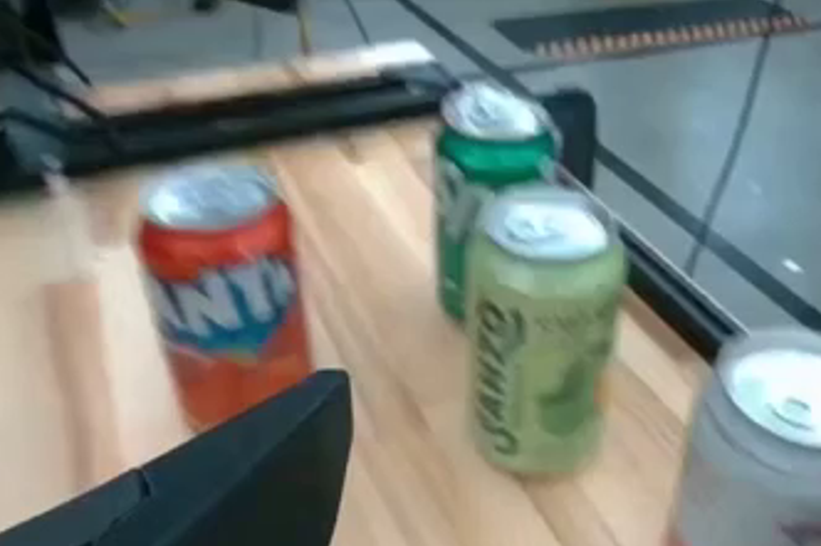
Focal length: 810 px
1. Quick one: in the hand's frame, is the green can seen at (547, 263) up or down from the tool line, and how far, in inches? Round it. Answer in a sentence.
The TCP, moving up or down in the gripper's frame to center on the green can seen at (547, 263), needs to go 2 inches down.
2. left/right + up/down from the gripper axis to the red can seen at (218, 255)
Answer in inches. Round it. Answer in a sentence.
The alignment correction needed for the red can seen at (218, 255) in the tool frame is 5 inches left and 2 inches down.
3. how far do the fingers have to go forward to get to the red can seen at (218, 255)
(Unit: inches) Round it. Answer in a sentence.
Moving straight along its axis, the tool tip reaches the level of the red can seen at (218, 255) after 8 inches.
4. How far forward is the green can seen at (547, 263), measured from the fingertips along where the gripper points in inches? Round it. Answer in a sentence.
The remaining forward travel before the fingers are even with the green can seen at (547, 263) is 8 inches.
